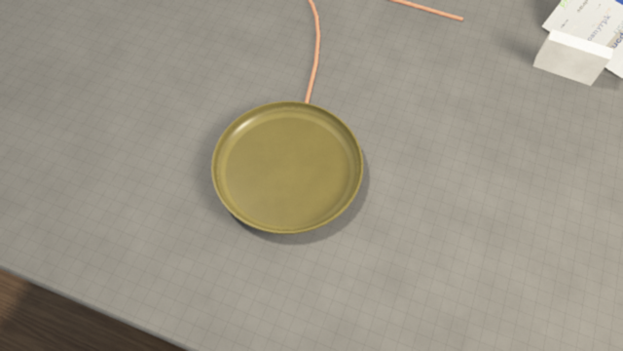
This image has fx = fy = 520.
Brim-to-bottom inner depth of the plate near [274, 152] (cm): 1.7
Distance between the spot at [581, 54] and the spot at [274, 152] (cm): 43.4
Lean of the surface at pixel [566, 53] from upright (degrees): 0
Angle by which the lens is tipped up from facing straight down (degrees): 28
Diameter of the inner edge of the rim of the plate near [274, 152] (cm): 18.5
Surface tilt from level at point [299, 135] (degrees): 0
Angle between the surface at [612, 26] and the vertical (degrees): 42
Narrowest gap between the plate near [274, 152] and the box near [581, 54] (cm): 29.7
